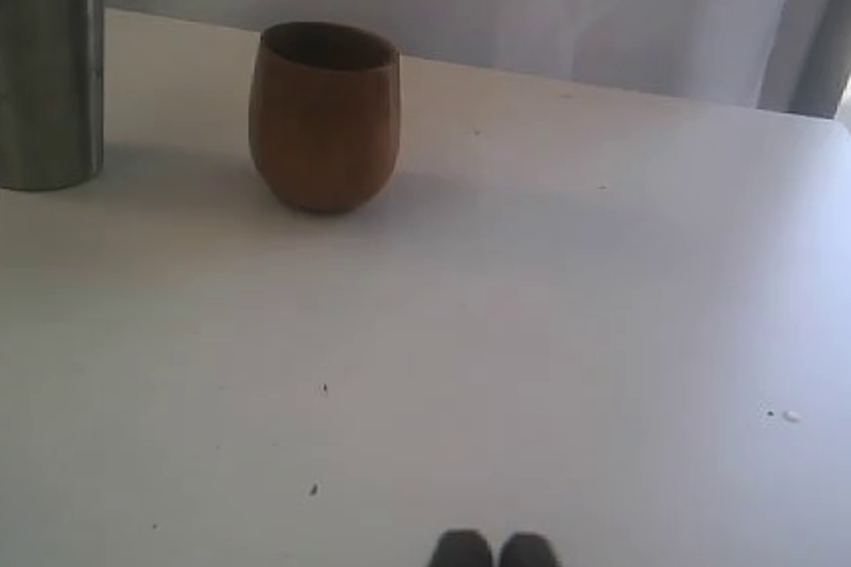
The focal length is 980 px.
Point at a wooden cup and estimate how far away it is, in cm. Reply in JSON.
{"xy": [325, 116], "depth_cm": 45.7}
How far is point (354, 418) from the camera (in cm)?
37.5
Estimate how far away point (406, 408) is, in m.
0.384
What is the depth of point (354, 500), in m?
0.339
